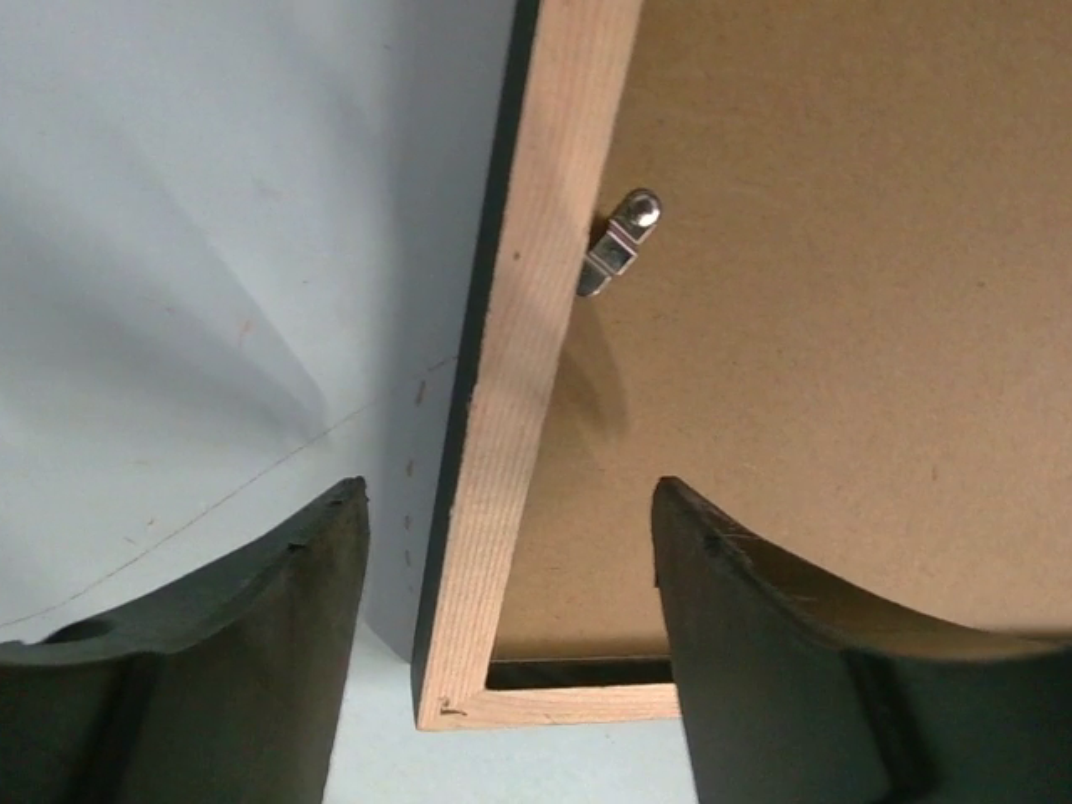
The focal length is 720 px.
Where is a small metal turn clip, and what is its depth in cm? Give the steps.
Position in the image: (623, 240)
Opposite edges: (582, 295), (652, 194)
Span in pixels = sqrt((652 - 582)**2 + (295 - 194)**2) = 123 px
Actual span ~ 2.4 cm
Depth = focal length * actual span / span in pixels = 720 * 2.4 / 123 = 14.0 cm
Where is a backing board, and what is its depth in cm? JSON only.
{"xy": [890, 335], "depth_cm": 16.6}
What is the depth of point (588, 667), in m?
0.200
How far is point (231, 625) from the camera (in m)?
0.078
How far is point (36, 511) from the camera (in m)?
0.153
